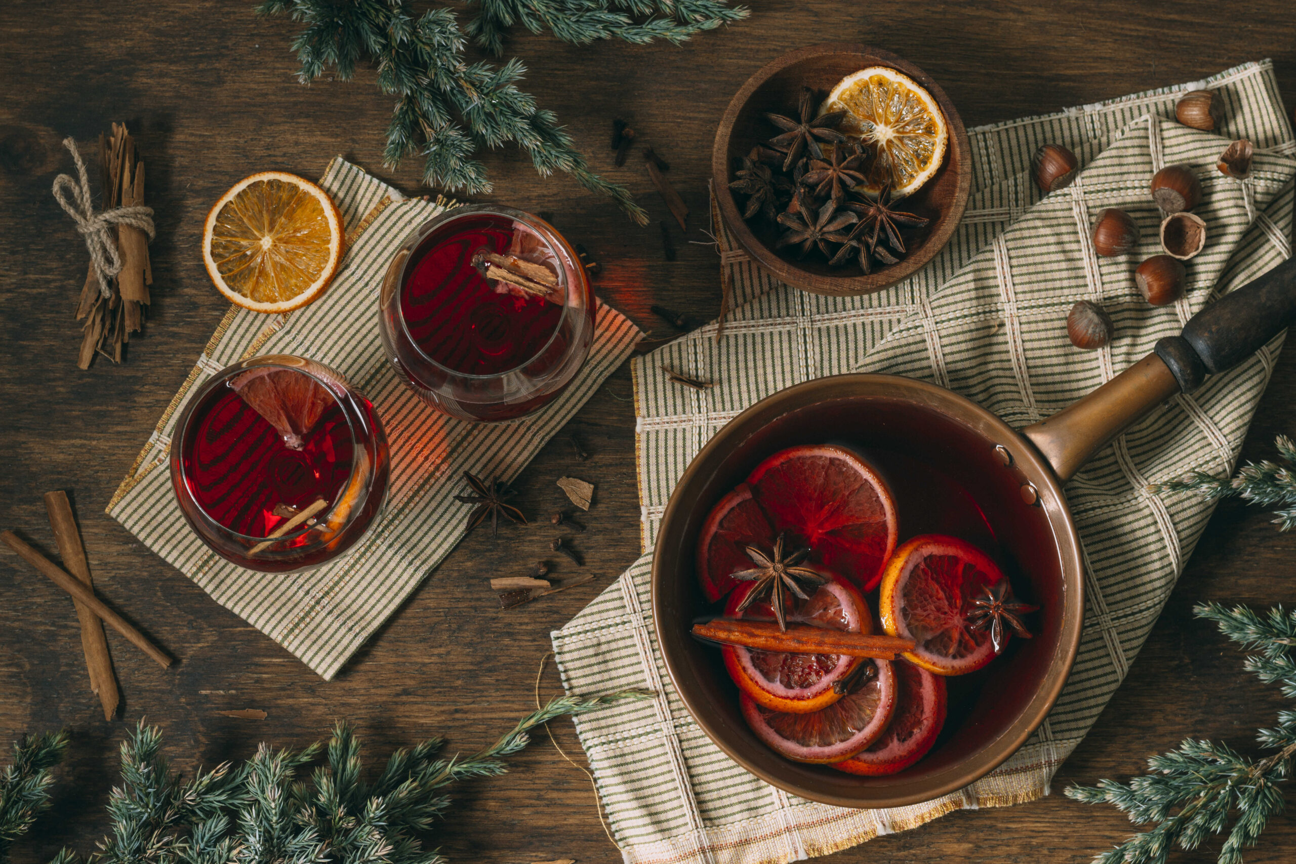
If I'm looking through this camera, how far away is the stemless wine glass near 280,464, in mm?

Seen from the camera, the stemless wine glass near 280,464 lies at a depth of 441 millimeters.

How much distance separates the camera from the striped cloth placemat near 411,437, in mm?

From the lens, the striped cloth placemat near 411,437 is about 491 millimeters away.

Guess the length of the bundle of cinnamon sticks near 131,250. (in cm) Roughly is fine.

The true length of the bundle of cinnamon sticks near 131,250, not its pixel size, is 11 centimeters.

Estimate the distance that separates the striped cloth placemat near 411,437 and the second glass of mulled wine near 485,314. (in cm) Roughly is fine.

The Euclidean distance from the striped cloth placemat near 411,437 to the second glass of mulled wine near 485,314 measures 8 centimeters.

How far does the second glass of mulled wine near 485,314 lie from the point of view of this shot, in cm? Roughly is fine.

The depth of the second glass of mulled wine near 485,314 is 44 centimeters.

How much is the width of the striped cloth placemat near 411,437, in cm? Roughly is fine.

The true width of the striped cloth placemat near 411,437 is 14 centimeters.

